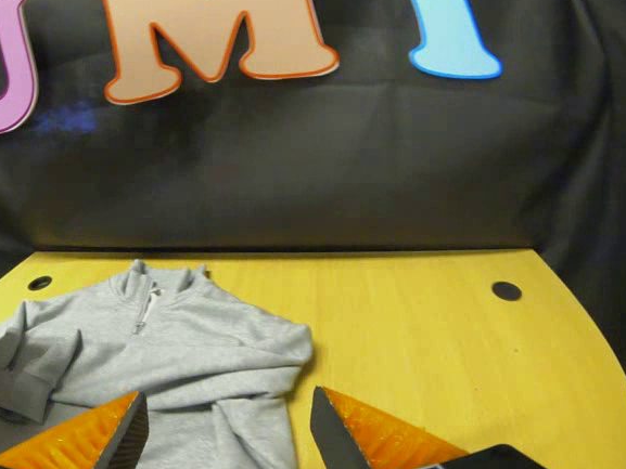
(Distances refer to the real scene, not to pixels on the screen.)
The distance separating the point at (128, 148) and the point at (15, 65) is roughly 284 mm.
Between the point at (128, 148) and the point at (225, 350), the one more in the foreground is the point at (225, 350).
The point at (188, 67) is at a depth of 444 mm.
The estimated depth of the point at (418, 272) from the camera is 568 mm.
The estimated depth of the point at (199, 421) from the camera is 284 mm.
